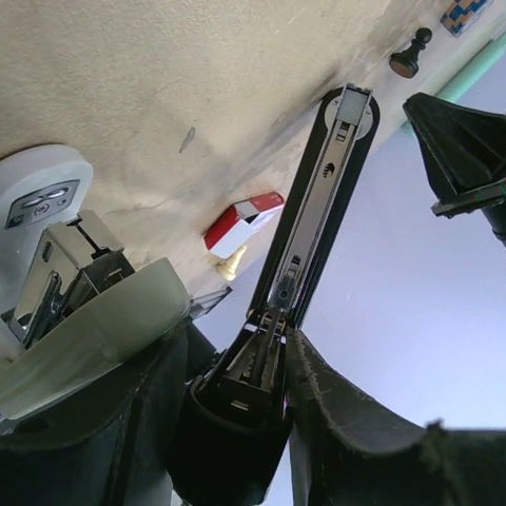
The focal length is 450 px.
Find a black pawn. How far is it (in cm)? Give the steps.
Position in the image: (402, 62)
Edge pixels: (399, 75), (418, 29)
Apparent size = sqrt((418 - 399)^2 + (75 - 29)^2) = 50 px
Physical size ≈ 3.2 cm
Depth = focal length * physical size / apparent size = 450 * 3.2 / 50 = 28.8 cm
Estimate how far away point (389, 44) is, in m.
0.286
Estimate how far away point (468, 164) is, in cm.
32.7
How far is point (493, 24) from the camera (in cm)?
61.2
